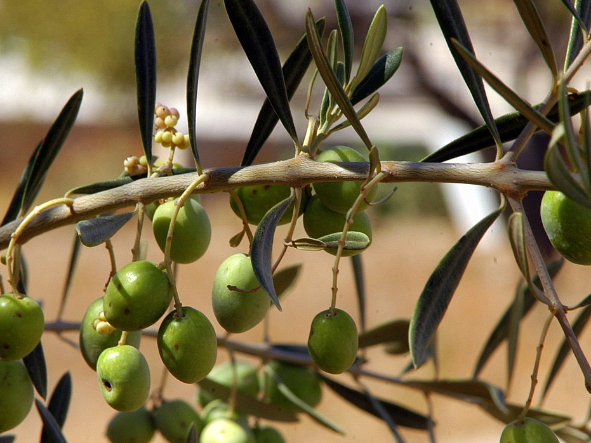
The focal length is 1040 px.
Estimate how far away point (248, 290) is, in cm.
30.3
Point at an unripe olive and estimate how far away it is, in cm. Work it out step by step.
Location: (239, 295)
Opposite edges: (233, 254), (242, 331)
Size in the image = √((242 − 233)² + (331 − 254)²) = 78 px
Real size ≈ 2.3 cm
Distance from the camera = focal length × real size ÷ size in the image = 1040 × 2.3 ÷ 78 = 30.7 cm
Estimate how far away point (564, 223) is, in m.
0.29
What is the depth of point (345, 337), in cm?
29.7
